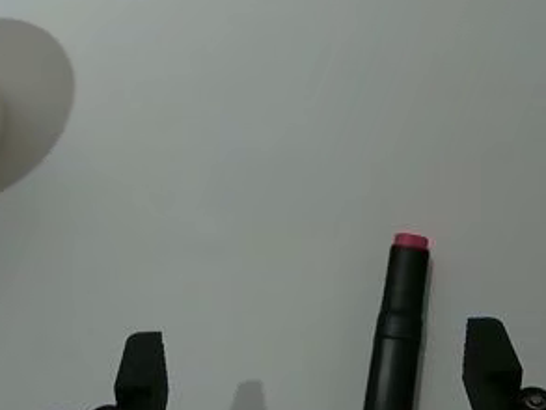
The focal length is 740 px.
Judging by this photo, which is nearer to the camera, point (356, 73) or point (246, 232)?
point (246, 232)

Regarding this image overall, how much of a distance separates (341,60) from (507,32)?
2.68 inches

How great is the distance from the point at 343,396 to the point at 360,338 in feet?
0.063

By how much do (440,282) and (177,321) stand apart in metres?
0.091

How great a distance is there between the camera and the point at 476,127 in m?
0.273

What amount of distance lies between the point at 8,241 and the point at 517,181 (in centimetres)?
18.8

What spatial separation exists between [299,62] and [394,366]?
0.129 metres

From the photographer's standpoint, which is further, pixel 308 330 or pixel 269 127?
pixel 269 127

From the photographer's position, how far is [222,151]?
28.2 centimetres

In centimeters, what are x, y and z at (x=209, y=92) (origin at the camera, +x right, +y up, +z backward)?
(-2.5, 4.6, -29.4)

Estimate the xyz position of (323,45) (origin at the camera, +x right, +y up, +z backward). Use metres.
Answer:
(0.021, 0.066, -0.296)

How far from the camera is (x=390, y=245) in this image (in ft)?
0.850

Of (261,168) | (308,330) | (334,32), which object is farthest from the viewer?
(334,32)

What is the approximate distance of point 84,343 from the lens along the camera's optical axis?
0.258 m

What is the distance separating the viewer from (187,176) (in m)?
0.280

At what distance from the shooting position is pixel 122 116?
0.294m

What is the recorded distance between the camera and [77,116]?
11.65 inches

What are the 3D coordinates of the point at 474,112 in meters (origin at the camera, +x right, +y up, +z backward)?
(0.077, 0.035, -0.276)

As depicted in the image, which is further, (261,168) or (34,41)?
(34,41)

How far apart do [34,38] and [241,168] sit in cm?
11.4

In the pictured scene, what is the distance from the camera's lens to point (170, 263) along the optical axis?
0.874ft

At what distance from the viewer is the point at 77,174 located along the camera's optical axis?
0.286 meters

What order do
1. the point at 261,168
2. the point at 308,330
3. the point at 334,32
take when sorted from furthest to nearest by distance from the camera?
the point at 334,32, the point at 261,168, the point at 308,330
